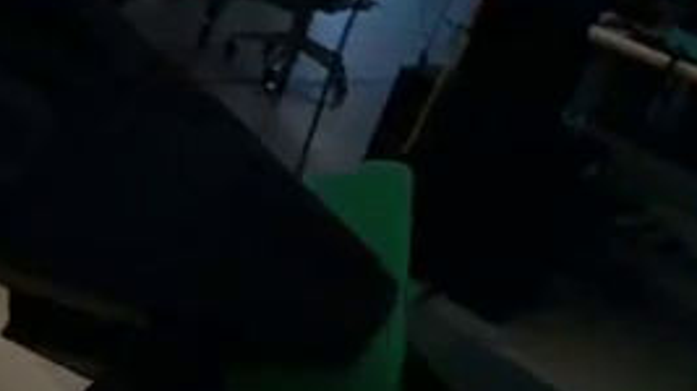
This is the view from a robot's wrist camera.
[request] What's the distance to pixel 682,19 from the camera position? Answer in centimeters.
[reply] Its depth is about 302.3 centimeters.
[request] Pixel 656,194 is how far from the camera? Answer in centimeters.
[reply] That's 277.0 centimeters.
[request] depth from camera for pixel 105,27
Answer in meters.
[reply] Around 0.085 meters.
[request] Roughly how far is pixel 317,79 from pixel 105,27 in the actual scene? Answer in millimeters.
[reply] Just about 4191 millimeters.
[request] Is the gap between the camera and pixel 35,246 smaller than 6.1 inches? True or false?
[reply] true
